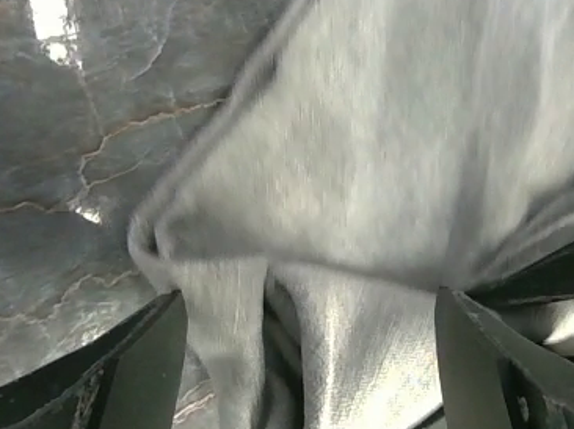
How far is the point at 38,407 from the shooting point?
82 millimetres

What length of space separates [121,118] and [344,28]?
0.219 ft

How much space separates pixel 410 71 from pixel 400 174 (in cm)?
3.5

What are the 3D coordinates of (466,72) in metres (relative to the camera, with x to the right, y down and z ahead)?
(0.061, -0.048, 0.208)

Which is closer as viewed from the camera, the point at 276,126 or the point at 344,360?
the point at 276,126

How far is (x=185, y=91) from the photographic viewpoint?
0.482 ft

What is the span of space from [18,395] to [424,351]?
0.505 feet

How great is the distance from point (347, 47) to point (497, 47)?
7.1 cm

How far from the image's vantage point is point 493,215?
0.247 m

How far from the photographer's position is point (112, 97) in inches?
5.37

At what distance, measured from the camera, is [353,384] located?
19.2 cm

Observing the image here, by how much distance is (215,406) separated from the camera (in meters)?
0.197

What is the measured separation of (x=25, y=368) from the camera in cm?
14.9

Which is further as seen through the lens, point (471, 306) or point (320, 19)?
point (320, 19)

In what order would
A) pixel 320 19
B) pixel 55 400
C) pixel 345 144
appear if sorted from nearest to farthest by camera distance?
pixel 55 400 < pixel 320 19 < pixel 345 144

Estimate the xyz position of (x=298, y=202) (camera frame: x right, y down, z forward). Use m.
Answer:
(0.004, -0.003, 0.183)

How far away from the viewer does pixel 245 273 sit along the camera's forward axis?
173mm

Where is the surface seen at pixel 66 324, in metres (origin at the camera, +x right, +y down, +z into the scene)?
(-0.053, 0.027, 0.151)

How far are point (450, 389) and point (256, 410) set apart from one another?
0.075m

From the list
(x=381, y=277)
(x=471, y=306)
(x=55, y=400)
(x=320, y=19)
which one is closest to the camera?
(x=55, y=400)

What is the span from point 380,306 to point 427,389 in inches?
1.63

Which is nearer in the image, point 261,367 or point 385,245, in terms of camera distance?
point 261,367

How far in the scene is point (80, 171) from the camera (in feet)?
0.454
